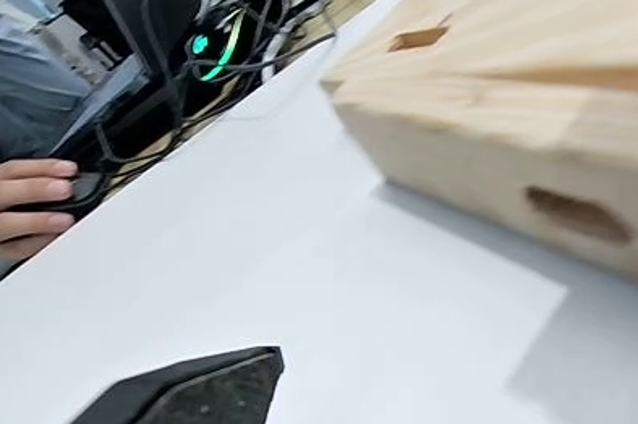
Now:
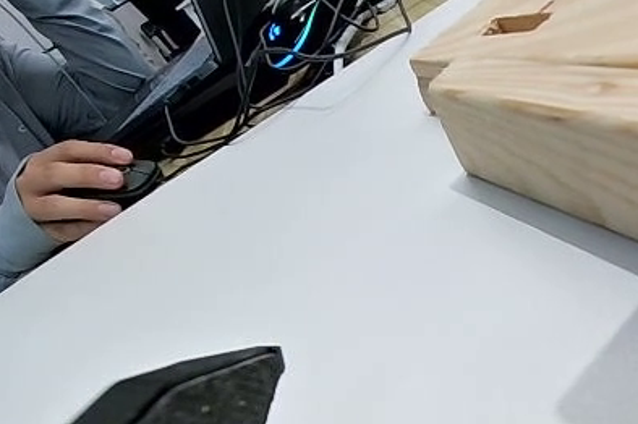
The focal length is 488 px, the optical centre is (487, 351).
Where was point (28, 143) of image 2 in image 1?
out of view
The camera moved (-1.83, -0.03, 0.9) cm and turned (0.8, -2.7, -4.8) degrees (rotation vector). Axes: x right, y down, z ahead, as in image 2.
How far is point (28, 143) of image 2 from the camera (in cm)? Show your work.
In image 1: out of view, so can't triangulate
Depth by eye ~ 70.1 cm
